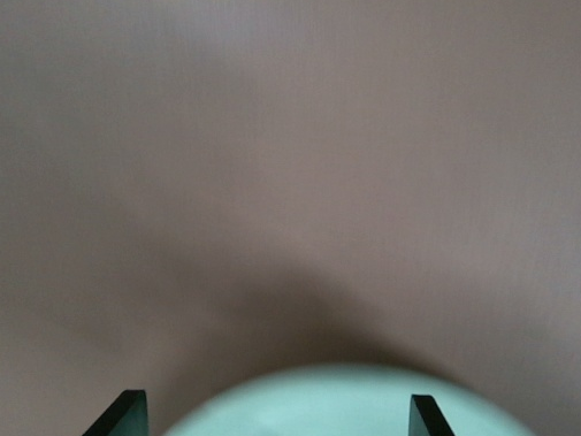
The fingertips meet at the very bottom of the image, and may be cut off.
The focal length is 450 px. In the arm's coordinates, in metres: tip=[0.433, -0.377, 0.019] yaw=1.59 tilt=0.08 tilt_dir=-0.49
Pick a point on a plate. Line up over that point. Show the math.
Plate: at (372, 425)
Going straight down, the gripper lands at: (283, 396)
Gap right in the image: about 0.036 m
Gap up in the image: about -0.014 m
Image right, in the arm's axes = (cos(yaw), sin(yaw)) = (cos(1.59), sin(1.59)) = (-0.019, 1.000)
Image up, in the arm's axes = (-sin(yaw), cos(yaw)) = (-1.000, -0.019)
Move = gap right * image right + gap up * image up = 0.036 * (-0.019, 1.000) + (-0.014) * (-1.000, -0.019) = (0.013, 0.036) m
Target = tip + move = (0.433, -0.377) + (0.013, 0.036) = (0.446, -0.341) m
Distance to move = sqrt(0.013^2 + 0.036^2) = 0.038 m
Lined up before the move (within 0.02 m)? 0.038 >= 0.02, so no
